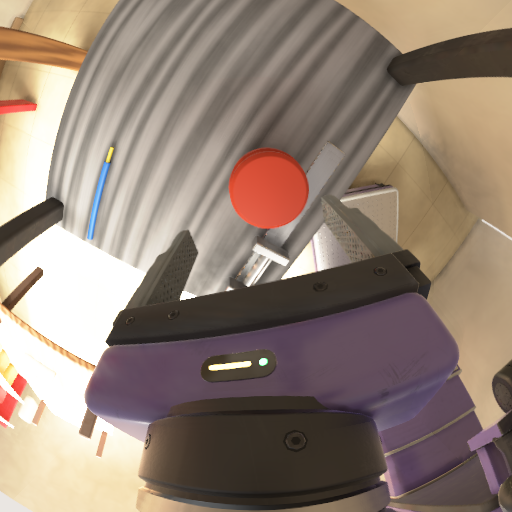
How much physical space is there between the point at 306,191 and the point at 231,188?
0.322 feet

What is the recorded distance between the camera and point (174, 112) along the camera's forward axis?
31.4 centimetres

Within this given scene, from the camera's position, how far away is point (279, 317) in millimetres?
62

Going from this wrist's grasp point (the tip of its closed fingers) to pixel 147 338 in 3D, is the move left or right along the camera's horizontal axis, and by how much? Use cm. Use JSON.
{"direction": "left", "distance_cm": 3.7}

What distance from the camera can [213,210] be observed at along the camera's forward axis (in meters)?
0.41

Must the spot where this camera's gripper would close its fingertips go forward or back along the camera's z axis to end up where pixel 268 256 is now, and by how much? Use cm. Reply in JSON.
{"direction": "forward", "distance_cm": 23.3}

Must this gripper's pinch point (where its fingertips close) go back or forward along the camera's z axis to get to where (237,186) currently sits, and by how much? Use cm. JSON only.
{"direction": "forward", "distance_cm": 9.6}

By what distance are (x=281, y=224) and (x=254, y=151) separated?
0.11m

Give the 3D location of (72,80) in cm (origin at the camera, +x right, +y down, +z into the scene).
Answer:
(-109.0, -104.2, 73.9)

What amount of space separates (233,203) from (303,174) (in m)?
0.10

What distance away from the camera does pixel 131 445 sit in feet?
7.83

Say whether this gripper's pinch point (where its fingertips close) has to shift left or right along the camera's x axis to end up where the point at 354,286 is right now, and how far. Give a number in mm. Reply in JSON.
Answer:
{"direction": "right", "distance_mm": 29}

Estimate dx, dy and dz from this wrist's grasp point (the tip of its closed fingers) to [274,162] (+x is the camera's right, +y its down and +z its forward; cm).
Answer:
(2.2, -9.1, 8.2)

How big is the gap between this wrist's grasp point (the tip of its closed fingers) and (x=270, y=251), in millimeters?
230

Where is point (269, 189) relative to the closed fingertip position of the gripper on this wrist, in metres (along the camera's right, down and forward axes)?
(0.017, -0.060, 0.100)

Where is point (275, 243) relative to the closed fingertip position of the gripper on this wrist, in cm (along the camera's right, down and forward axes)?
(3.8, 0.0, 26.1)

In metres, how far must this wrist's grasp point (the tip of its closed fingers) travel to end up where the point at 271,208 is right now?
0.12

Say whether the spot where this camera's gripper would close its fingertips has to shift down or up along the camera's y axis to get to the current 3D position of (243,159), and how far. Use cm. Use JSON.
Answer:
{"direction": "up", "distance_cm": 10.5}

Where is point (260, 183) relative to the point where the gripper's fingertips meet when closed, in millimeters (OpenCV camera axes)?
(5, -67, 96)

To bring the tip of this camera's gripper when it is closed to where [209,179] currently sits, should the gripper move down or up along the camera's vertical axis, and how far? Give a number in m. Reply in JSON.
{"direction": "up", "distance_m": 0.109}
